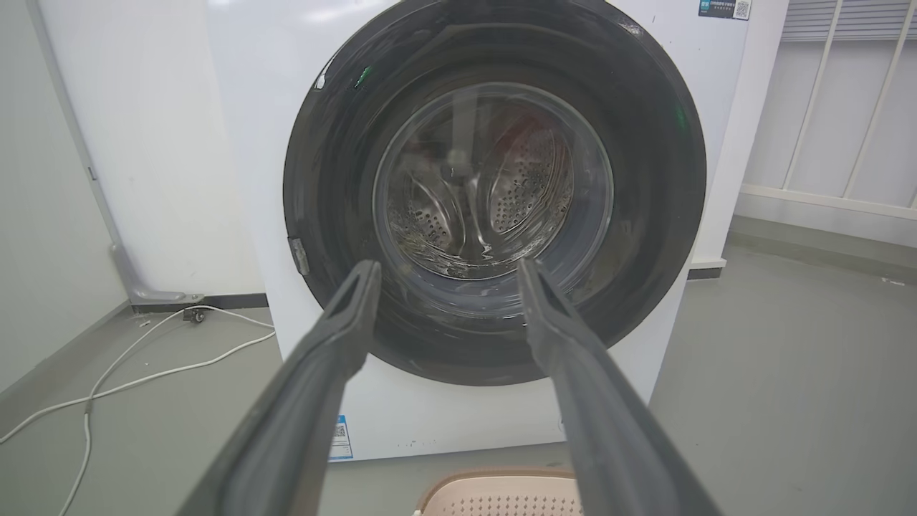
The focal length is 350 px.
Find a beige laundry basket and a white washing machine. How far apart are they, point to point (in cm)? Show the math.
Beige laundry basket: at (520, 491), depth ≈ 48.8 cm
White washing machine: at (466, 135), depth ≈ 43.7 cm
Difference in the image plane ≈ 49.1 cm
Depth difference = 48.8 − 43.7 = 5.1 cm
Distance = √(difference in the image plane² + depth difference²) = √(49.1² + 5.1²) = 49.4 cm
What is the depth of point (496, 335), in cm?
49.7
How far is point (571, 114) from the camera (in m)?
0.404
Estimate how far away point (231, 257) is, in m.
1.075
